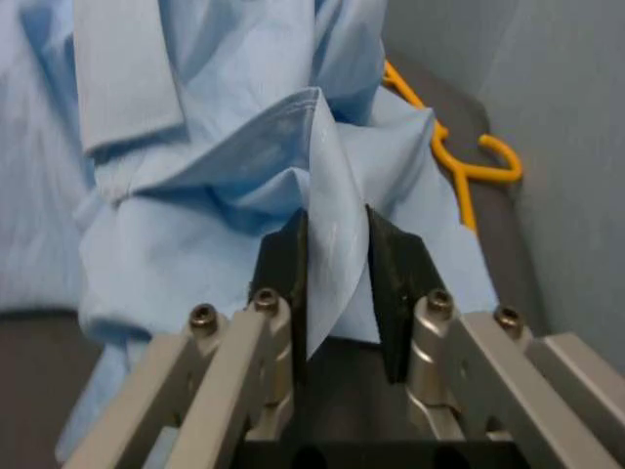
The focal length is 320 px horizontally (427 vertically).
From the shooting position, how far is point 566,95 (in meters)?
0.332

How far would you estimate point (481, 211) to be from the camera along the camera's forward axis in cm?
32.7

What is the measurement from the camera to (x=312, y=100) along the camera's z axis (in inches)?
5.69

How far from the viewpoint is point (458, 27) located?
1.633 ft

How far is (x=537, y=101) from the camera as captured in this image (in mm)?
375

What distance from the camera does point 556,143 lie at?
0.333 metres

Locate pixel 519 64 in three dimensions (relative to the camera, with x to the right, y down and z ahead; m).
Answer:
(0.282, -0.174, 0.423)

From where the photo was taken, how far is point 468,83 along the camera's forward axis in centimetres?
52.3

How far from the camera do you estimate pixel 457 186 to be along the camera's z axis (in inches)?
12.60

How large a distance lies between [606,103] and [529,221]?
103 mm

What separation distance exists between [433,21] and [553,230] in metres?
0.319

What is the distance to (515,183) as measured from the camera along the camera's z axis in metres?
0.378

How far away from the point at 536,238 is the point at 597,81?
122 millimetres

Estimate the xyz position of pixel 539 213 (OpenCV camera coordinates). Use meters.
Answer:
(0.245, -0.019, 0.334)

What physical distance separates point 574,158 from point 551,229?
5.5 cm

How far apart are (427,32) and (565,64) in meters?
0.220

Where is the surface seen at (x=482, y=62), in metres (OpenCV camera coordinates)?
(0.275, -0.208, 0.499)

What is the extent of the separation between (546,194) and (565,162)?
0.095ft
